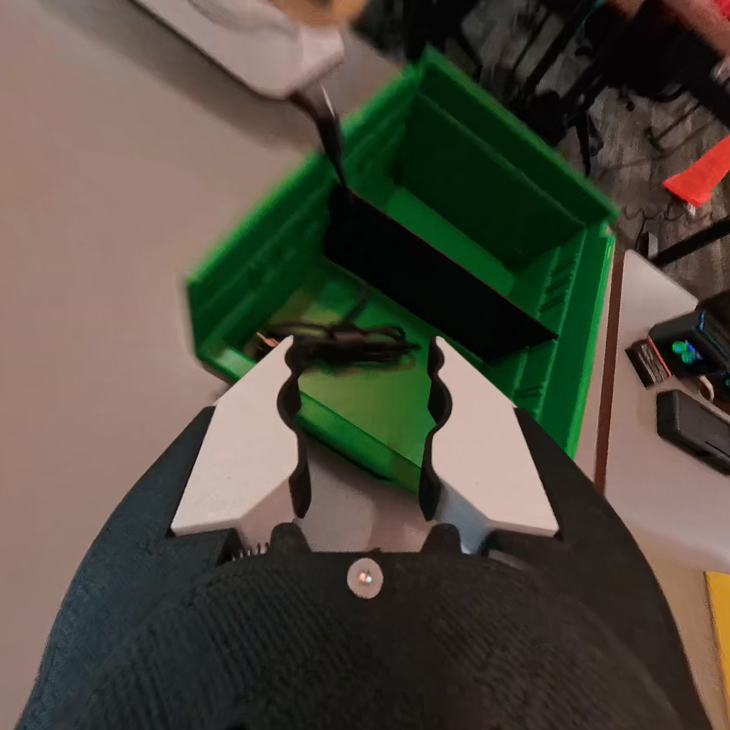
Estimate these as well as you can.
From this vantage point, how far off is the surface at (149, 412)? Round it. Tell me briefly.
Close to 0.20m.
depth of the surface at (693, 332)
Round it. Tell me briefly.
0.37m or so.
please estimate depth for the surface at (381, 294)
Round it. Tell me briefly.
Estimated at 0.28m.
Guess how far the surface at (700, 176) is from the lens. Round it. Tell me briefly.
About 2.15m.
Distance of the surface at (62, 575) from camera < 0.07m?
No
